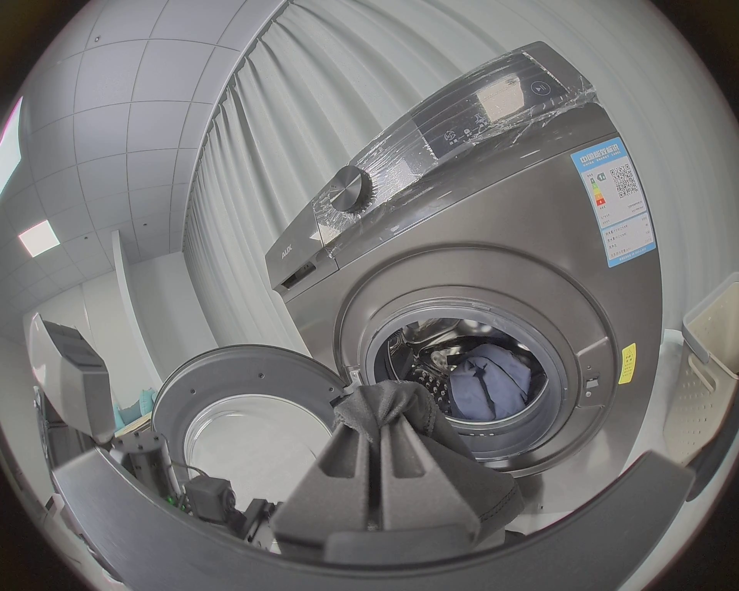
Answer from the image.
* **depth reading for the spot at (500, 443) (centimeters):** 26.9
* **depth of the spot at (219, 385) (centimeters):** 27.1
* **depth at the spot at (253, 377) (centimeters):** 29.7
